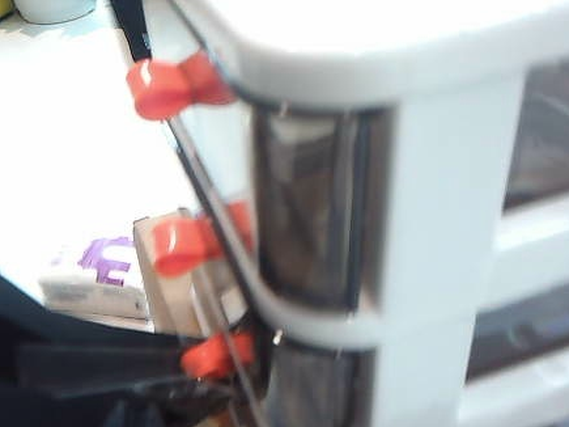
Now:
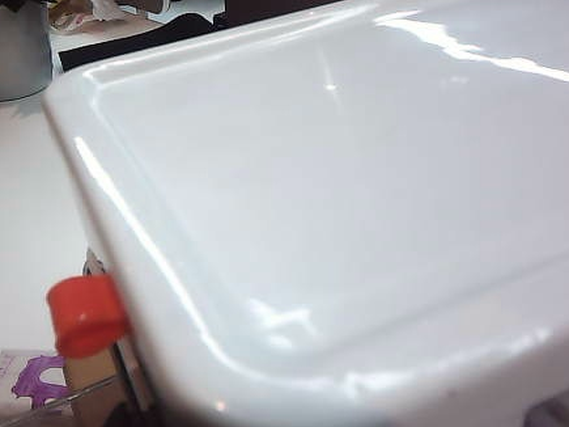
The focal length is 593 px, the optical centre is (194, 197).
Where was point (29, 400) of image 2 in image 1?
[94, 271]
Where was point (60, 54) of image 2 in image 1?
out of view
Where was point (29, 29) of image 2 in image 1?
out of view
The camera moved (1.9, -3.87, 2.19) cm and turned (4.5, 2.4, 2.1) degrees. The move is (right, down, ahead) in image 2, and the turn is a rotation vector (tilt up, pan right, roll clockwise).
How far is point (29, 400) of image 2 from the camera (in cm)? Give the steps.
Match in image 1: (94, 271)
Lens distortion: small
Without the rotation = (94, 271) rotated by (-4.5, -2.4, -2.1) degrees = (70, 324)
Disparity in y = 324 - 400 = -76 px
Pixels from centre = 324 - 197 = 127 px
Depth = (focal length * move down - pixels from centre * move ahead) / disparity = (593 * (-3.87) - 127 * 2.19) / (-76) = (-2294.91 - 278.13) / (-76) = -2573.04 / (-76) = 33.9 cm
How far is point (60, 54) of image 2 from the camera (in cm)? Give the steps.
Match in image 1: out of view, so can't triangulate
Depth by eye: about 94.5 cm
